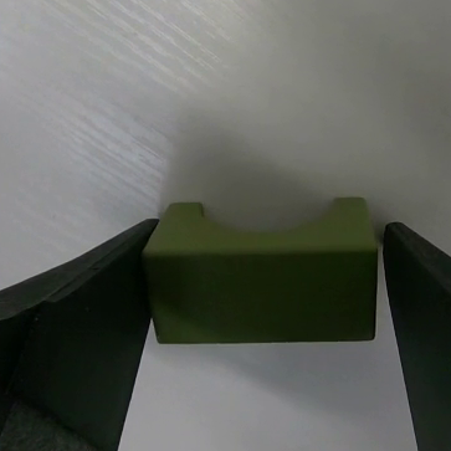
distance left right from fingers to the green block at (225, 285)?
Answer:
1.1 cm to the left.
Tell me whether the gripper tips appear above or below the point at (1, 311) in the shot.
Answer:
Above.
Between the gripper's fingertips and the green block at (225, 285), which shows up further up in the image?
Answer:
The gripper's fingertips.
